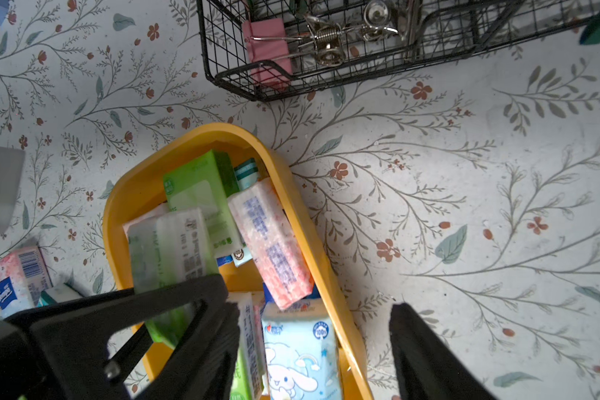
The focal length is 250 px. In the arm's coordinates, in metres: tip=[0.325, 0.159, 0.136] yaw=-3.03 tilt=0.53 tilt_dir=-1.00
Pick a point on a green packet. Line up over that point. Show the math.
Green packet: at (201, 184)
Where the gripper would land: (356, 236)
Offset right in the picture ≈ -0.112 m
Offset up in the picture ≈ 0.045 m
Picture right, in the arm's axes = (cos(yaw), sin(yaw)) = (cos(-3.03), sin(-3.03)) = (-0.994, -0.111)
Picture up, in the arm's axes = (-sin(yaw), cos(yaw)) = (0.111, -0.994)
Move = offset right × picture right + offset up × picture up = -0.112 × (-0.994, -0.111) + 0.045 × (0.111, -0.994) = (0.116, -0.032) m
Goal = tip + move = (0.325, 0.159) + (0.116, -0.032) = (0.441, 0.127) m
Length of the move = √(0.116² + (-0.032)²) = 0.120 m
Lined up to begin with (within 0.02 m)? 0.120 ≥ 0.02, so no
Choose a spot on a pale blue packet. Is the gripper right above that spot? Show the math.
Pale blue packet: at (300, 334)
Where the gripper would land: (356, 236)
Offset right in the picture ≈ -0.032 m
Offset up in the picture ≈ -0.052 m
Picture right, in the arm's axes = (cos(yaw), sin(yaw)) = (cos(-3.03), sin(-3.03)) = (-0.994, -0.111)
Picture up, in the arm's axes = (-sin(yaw), cos(yaw)) = (0.111, -0.994)
Move = offset right × picture right + offset up × picture up = -0.032 × (-0.994, -0.111) + (-0.052) × (0.111, -0.994) = (0.026, 0.055) m
Goal = tip + move = (0.325, 0.159) + (0.026, 0.055) = (0.351, 0.214) m
Length of the move = √(0.026² + 0.055²) = 0.061 m
Lined up (within 0.02 m)? 0.061 ≥ 0.02, so no
